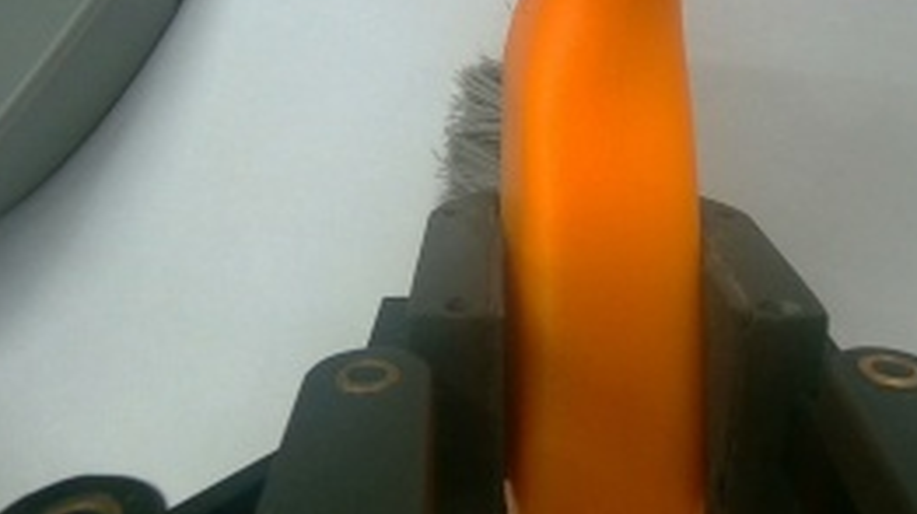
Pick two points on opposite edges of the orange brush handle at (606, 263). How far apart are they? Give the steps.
Actual size ≈ 1.9 cm
Opposite edges: (509, 262), (698, 265)
Size in pixels = √((698 − 509)² + (265 − 262)²) = 189 px
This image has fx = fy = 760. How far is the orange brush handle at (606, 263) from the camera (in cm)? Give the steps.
Distance from the camera = focal length × actual size / size in pixels = 760 × 1.9 / 189 = 7.6 cm
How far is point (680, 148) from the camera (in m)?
0.076
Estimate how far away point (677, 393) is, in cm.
7.4
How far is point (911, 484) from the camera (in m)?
0.055
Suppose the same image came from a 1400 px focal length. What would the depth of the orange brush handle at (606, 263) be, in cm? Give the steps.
Distance from the camera = focal length × actual size / size in pixels = 1400 × 1.9 / 189 = 14.1 cm
